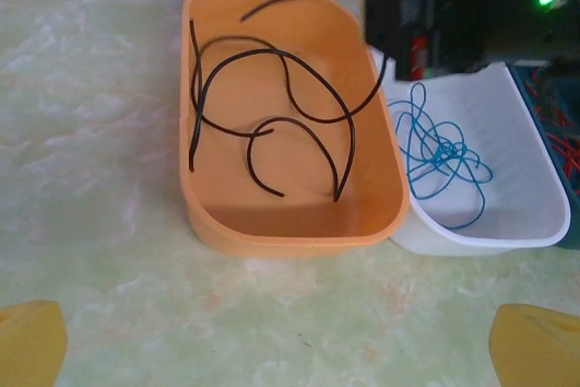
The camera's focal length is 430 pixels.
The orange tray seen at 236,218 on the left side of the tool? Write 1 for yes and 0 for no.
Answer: 1
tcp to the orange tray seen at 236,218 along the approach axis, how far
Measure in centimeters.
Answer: ~19.9 cm.
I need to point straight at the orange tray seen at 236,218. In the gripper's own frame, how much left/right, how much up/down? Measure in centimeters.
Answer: 3.2 cm to the left, 12.6 cm down.
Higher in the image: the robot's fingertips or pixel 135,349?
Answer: The robot's fingertips.
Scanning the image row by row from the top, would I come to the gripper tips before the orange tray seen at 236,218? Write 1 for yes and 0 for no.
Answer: 0.
